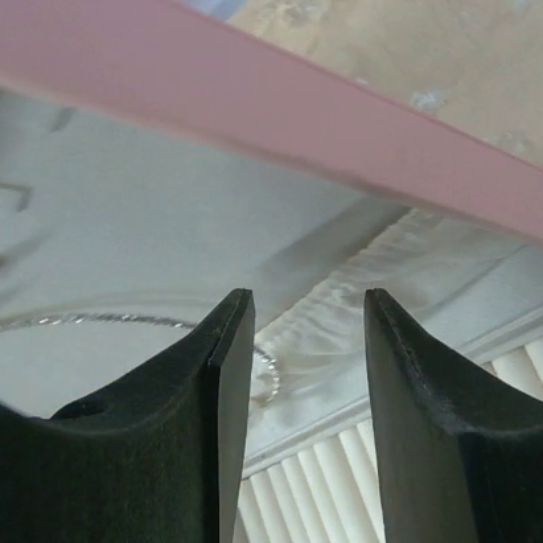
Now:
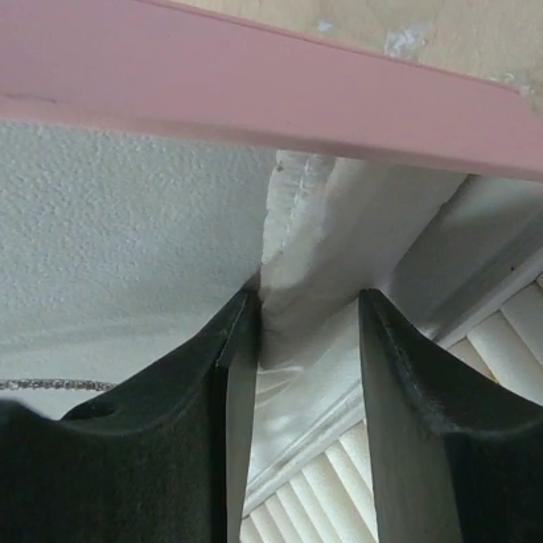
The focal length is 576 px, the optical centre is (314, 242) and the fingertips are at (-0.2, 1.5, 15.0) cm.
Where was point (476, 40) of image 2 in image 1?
[484, 106]
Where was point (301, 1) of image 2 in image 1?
[343, 60]
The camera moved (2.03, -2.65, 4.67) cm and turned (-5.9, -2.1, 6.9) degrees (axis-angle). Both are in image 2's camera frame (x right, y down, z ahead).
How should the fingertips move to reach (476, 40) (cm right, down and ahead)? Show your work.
In image 1: (484, 106)
Lens distortion: small
With the camera's turn undone = (484, 106) rotated by (5.9, 2.1, -6.9) degrees = (491, 18)
Parallax in y = 18 - 40 = -22 px
Pixels from centre = 18 - 242 = -224 px
Depth = (focal length * move down - pixels from centre * move ahead) / parallax = (576 * (-2.65) - (-224) * 4.67) / (-22) = (-1526.4 - (-1046.08)) / (-22) = -480.32 / (-22) = 21.8 cm
Right of the camera = (x - centre x) * depth / focal length = (476 - 314) * 21.8 / 576 = 6.1 cm
Down from the camera = (y - centre y) * depth / focal length = (40 - 242) * 21.8 / 576 = -7.6 cm
Offset = (right, down, depth) - fingertips = (6.1, -7.6, 21.8) - (-0.2, 1.5, 15.0) = (6.3, -9.1, 6.8) cm
Is that point where the fingertips would close? no
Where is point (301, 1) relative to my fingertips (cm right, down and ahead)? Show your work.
In image 1: (343, 60)
Lens distortion: small
With the camera's turn undone = (343, 60) rotated by (5.9, 2.1, -6.9) degrees = (339, -12)
Parallax in x = 339 - 301 = 38 px
Pixels from centre = 339 - 314 = 25 px
Depth = (focal length * move right - pixels from centre * move ahead) / parallax = (576 * 2.03 - 25 * 4.67) / 38 = (1169.28 - 116.75) / 38 = 1052.53 / 38 = 27.7 cm
Right of the camera = (x - centre x) * depth / focal length = (301 - 314) * 27.7 / 576 = -0.6 cm
Down from the camera = (y - centre y) * depth / focal length = (1 - 242) * 27.7 / 576 = -11.6 cm
Offset = (right, down, depth) - fingertips = (-0.6, -11.6, 27.7) - (-0.2, 1.5, 15.0) = (-0.4, -13.1, 12.7) cm
Is that point where the fingertips would close? no
